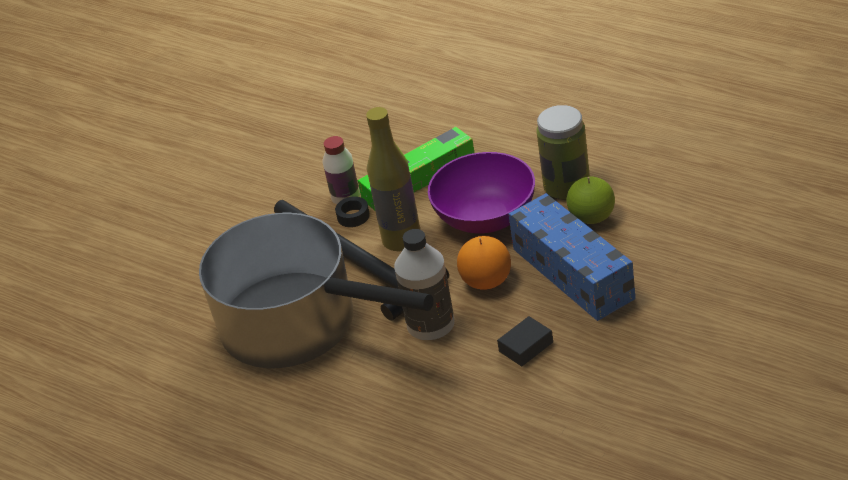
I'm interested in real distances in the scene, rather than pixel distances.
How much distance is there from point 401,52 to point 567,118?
509 millimetres

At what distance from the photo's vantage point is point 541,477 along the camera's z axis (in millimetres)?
2085

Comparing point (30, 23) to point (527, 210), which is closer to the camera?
point (527, 210)

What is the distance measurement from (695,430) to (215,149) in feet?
3.239

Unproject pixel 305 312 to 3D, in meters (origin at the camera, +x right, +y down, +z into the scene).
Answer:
(-0.160, 0.098, 2.247)

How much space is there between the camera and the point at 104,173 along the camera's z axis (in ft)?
8.860

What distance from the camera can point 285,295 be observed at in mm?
2407

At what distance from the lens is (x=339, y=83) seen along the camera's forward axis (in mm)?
2798

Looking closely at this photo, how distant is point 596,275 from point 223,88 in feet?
2.878

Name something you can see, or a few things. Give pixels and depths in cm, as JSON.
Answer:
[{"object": "bottle", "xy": [390, 183], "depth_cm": 236.7}]

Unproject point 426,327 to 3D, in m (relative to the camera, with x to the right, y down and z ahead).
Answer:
(0.003, 0.120, 2.284)

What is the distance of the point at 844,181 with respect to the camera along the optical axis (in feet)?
7.962

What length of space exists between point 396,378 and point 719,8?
3.153ft

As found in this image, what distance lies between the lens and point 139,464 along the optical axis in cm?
220.0

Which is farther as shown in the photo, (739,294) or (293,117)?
(293,117)

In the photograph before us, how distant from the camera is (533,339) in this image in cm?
223.8

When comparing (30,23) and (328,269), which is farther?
(30,23)

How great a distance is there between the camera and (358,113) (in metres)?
2.726
